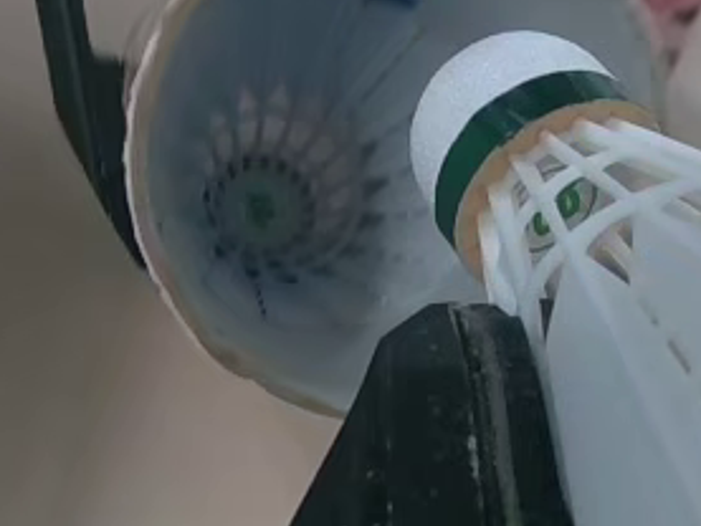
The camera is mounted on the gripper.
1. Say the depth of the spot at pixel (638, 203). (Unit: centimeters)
7.8 centimeters
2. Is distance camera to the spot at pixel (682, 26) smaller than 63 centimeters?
yep
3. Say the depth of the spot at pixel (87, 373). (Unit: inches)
8.6 inches
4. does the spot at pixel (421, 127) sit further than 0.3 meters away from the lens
nope
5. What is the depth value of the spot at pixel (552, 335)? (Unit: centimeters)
7.4 centimeters
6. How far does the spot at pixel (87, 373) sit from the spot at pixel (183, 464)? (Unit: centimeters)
3.1 centimeters
